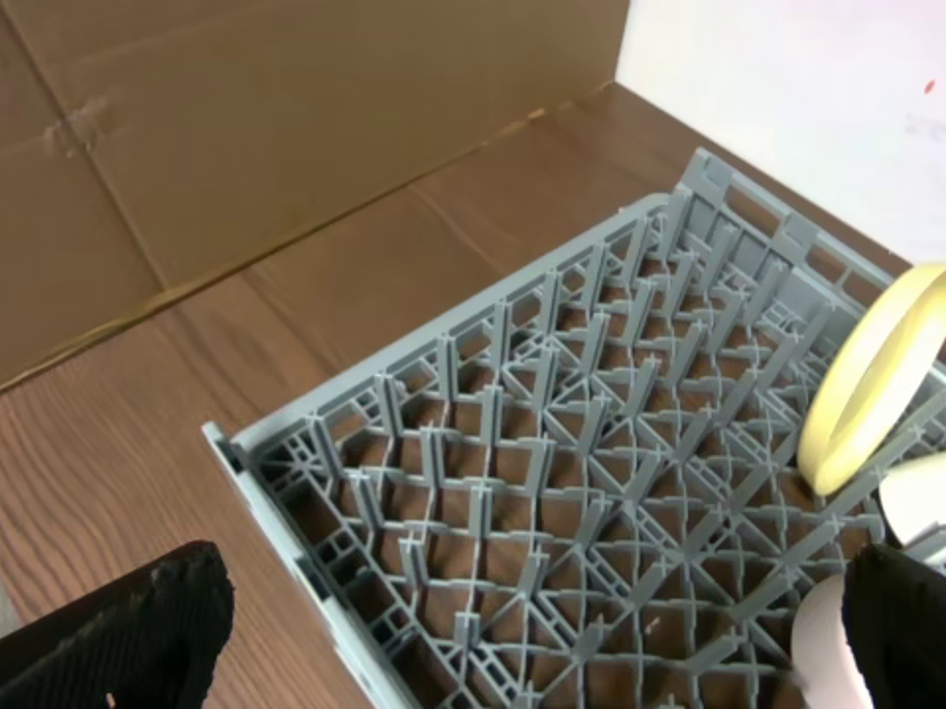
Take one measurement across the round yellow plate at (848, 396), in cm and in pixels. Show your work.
Physical span ≈ 16.3 cm
Edges: (809, 481), (945, 264)
Span in pixels = sqrt((945 - 809)^2 + (481 - 264)^2) = 256 px
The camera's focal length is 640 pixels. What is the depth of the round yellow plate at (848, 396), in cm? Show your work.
Distance from the camera = focal length * physical span / span in pixels = 640 * 16.3 / 256 = 40.8 cm
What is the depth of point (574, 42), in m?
0.751
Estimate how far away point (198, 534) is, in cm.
46.6
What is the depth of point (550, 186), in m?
0.724
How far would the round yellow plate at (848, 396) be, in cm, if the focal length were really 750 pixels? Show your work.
Distance from the camera = focal length * physical span / span in pixels = 750 * 16.3 / 256 = 47.8 cm
